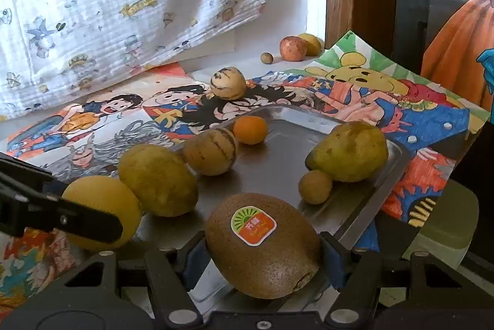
For it to be horizontally centred in the picture, the cartoon-print cloth at (121,123) would have to travel to the right.
Horizontal move in the image needed to bring the apple at (293,48) to the cartoon-print cloth at (121,123): left.
For the cartoon-print cloth at (121,123) to get to the brown kiwi at (263,245), it must be dragged across the image to the right.
Along the image's vertical axis, the apple at (293,48) is displaced from the brown kiwi at (263,245) in this direction: up.
